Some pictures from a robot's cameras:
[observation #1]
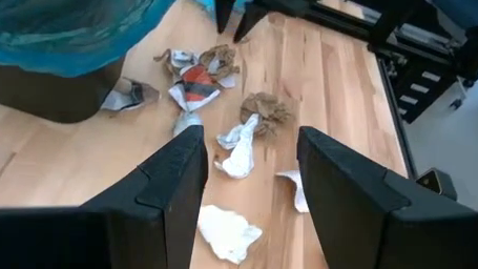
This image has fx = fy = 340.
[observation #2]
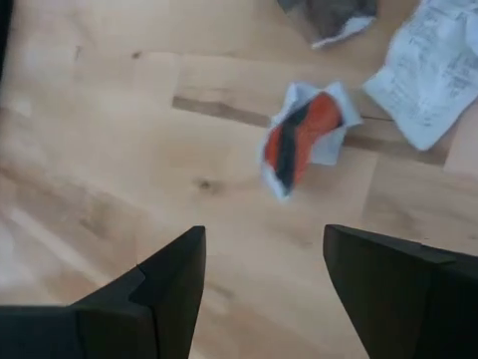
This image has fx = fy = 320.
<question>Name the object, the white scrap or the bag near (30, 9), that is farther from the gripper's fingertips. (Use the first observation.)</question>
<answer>The white scrap.</answer>
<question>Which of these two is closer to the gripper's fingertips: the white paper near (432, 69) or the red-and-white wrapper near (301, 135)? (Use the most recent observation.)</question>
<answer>The red-and-white wrapper.</answer>
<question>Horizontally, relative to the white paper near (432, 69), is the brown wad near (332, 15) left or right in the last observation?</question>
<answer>Left.</answer>
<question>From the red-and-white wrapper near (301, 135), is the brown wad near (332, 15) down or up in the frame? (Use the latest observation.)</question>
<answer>Up.</answer>
